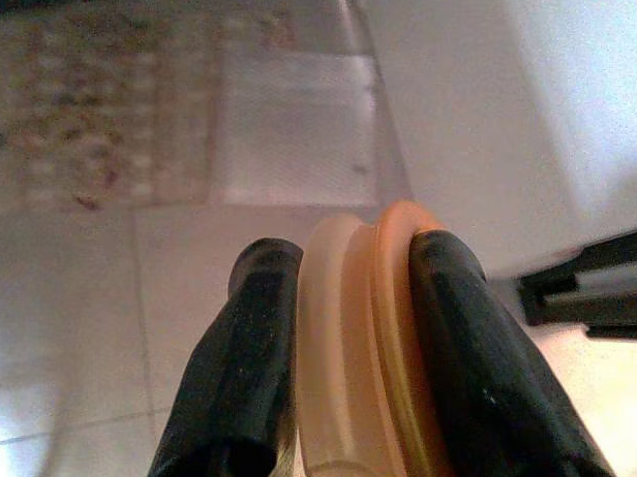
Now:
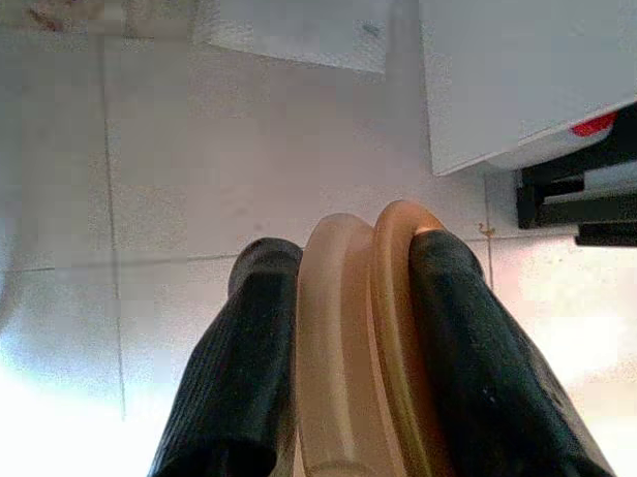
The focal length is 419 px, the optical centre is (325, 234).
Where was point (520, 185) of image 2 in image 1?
[522, 288]
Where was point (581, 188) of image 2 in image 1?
[578, 288]
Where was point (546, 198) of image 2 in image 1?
[547, 297]
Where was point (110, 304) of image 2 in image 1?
[148, 451]
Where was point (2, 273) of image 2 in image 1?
[49, 432]
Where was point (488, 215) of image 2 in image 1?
hidden
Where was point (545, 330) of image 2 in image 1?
hidden
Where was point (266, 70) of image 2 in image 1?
[273, 217]
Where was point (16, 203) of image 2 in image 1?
[62, 364]
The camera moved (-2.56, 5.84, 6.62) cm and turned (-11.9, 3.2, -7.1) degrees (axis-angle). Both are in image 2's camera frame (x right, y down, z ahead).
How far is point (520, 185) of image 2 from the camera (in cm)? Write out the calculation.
Match in image 1: (522, 288)
Lens distortion: small
Without the rotation = (522, 288) rotated by (11.9, -3.2, 7.1) degrees = (490, 222)
Disparity in y = 222 - 185 = 37 px
Pixels from centre = 222 - 234 = -12 px
Depth = (focal length * move down - pixels from centre * move ahead) / disparity = (419 * 5.84 - (-12) * 6.62) / 37 = (2446.96 - (-79.44)) / 37 = 2526.4 / 37 = 68.3 cm
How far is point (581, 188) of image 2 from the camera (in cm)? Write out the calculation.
Match in image 1: (578, 288)
Lens distortion: small
Without the rotation = (578, 288) rotated by (11.9, -3.2, 7.1) degrees = (541, 229)
Disparity in y = 229 - 188 = 41 px
Pixels from centre = 229 - 234 = -5 px
Depth = (focal length * move down - pixels from centre * move ahead) / disparity = (419 * 5.84 - (-5) * 6.62) / 41 = (2446.96 - (-33.1)) / 41 = 2480.06 / 41 = 60.5 cm
